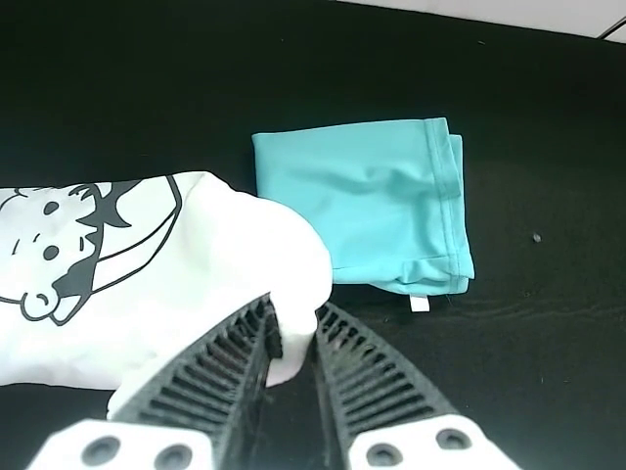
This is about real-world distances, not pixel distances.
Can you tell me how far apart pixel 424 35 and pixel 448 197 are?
7.35 inches

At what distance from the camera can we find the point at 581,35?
1.596 ft

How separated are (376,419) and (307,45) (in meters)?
0.392

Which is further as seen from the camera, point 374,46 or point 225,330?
point 374,46

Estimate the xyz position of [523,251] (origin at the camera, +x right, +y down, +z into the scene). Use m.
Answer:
(0.192, 0.020, 0.396)

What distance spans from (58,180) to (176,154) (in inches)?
3.56

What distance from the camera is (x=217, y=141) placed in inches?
14.77

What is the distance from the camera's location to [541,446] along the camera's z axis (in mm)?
349

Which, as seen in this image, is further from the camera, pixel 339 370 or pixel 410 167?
pixel 410 167

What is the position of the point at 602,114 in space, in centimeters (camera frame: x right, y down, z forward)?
(30.1, -11.7, 45.5)

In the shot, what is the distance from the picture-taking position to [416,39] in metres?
0.441

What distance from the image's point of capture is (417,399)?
3.48 inches

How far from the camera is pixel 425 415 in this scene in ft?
0.277

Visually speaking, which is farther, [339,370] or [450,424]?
[339,370]

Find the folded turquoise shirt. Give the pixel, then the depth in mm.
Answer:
(362,211), 356 mm

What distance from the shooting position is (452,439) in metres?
0.078

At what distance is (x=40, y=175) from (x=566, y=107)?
1.593ft

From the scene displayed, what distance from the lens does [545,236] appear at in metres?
0.404
